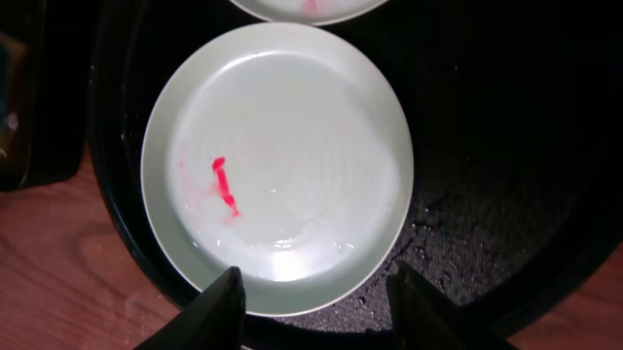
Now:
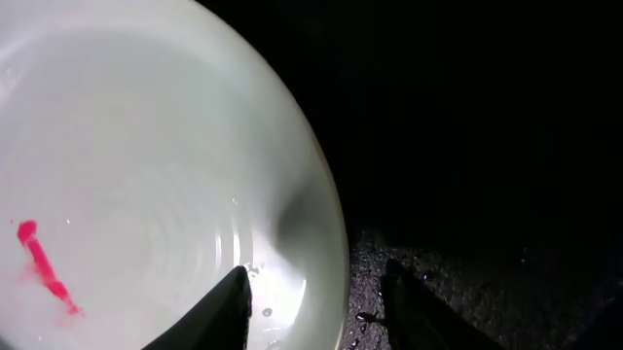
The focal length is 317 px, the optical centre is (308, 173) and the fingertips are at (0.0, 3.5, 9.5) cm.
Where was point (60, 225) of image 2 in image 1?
[239, 160]
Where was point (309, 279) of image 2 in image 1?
[388, 194]
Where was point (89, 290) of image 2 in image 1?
[248, 201]
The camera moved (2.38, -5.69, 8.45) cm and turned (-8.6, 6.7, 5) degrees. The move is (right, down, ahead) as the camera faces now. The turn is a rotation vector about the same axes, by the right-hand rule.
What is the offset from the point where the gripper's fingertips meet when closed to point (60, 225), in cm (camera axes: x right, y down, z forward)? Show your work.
Same point in image 1: (239, 160)
Lens distortion: small
With the camera's turn undone = (239, 160) rotated by (8.6, -6.7, -5) degrees = (194, 119)
Disparity in x = 194 - 60 = 134 px
Pixels from centre = 194 - 308 = -114 px
Depth = (focal length * move right - pixels from centre * move ahead) / disparity = (317 * 2.38 - (-114) * 8.45) / 134 = (754.46 - (-963.3)) / 134 = 1717.76 / 134 = 12.8 cm
Right of the camera = (x - centre x) * depth / focal length = (60 - 308) * 12.8 / 317 = -10.0 cm
Down from the camera = (y - centre y) * depth / focal length = (225 - 173) * 12.8 / 317 = 2.1 cm
From the fingertips = (right, down, depth) - fingertips = (-10.0, 2.1, 12.8) - (0.0, 3.5, 9.5) = (-10.0, -1.4, 3.3) cm
Would closing now pinch that exact spot? no
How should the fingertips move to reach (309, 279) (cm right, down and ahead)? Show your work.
Same point in image 1: (388, 194)
Lens distortion: small
With the camera's turn undone = (388, 194) rotated by (8.6, -6.7, -5) degrees = (349, 141)
Disparity in y = 141 - 279 = -138 px
Pixels from centre = 141 - 173 = -32 px
Depth = (focal length * move down - pixels from centre * move ahead) / disparity = (317 * (-5.69) - (-32) * 8.45) / (-138) = (-1803.73 - (-270.4)) / (-138) = -1533.33 / (-138) = 11.1 cm
Right of the camera = (x - centre x) * depth / focal length = (309 - 308) * 11.1 / 317 = 0.0 cm
Down from the camera = (y - centre y) * depth / focal length = (279 - 173) * 11.1 / 317 = 3.7 cm
From the fingertips = (right, down, depth) - fingertips = (0.0, 3.7, 11.1) - (0.0, 3.5, 9.5) = (0.0, 0.2, 1.6) cm
Would closing now pinch that exact spot? maybe
